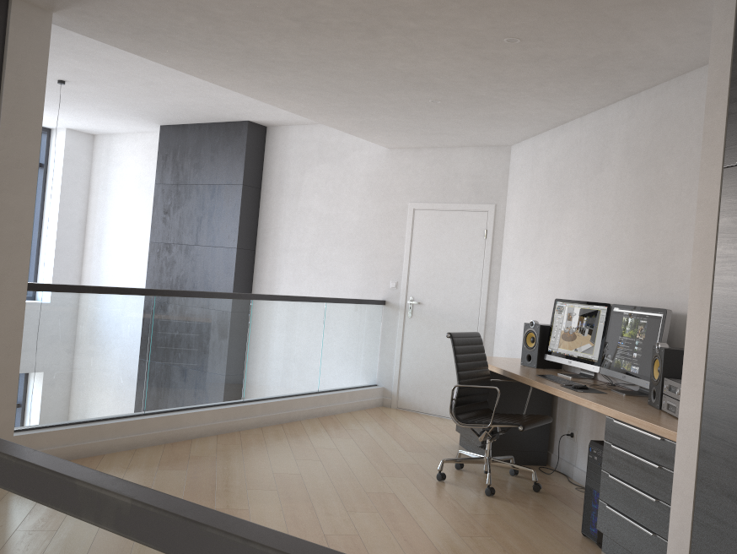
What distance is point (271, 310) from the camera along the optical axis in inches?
252

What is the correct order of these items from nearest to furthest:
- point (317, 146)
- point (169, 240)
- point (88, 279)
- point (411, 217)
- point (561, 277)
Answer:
point (561, 277) → point (411, 217) → point (317, 146) → point (169, 240) → point (88, 279)

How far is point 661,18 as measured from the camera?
11.9ft

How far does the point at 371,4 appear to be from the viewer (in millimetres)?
3821

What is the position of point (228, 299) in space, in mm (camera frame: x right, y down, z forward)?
(-1113, 177, 5956)

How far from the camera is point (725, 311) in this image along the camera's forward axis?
9.90 ft

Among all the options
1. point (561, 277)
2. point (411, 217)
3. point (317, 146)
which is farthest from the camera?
point (317, 146)

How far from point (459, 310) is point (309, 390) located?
5.51ft

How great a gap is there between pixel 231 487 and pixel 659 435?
2449 millimetres

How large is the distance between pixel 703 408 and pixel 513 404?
8.50 feet

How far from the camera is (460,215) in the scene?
741 centimetres

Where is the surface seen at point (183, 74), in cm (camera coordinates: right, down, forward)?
(-168, -183, 682)

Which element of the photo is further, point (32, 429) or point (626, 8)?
point (32, 429)

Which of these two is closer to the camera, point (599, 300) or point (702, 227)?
point (702, 227)

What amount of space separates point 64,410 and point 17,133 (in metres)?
1.74

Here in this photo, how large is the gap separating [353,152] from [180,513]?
7.47 meters

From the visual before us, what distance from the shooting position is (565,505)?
467cm

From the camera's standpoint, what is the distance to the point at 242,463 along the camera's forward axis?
5034 millimetres

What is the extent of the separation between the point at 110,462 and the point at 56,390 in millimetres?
566

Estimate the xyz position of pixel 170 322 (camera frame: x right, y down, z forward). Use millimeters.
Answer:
(-1442, 329, 5488)

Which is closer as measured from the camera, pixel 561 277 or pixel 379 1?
pixel 379 1

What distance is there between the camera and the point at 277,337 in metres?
6.49

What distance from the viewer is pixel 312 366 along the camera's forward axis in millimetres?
6924
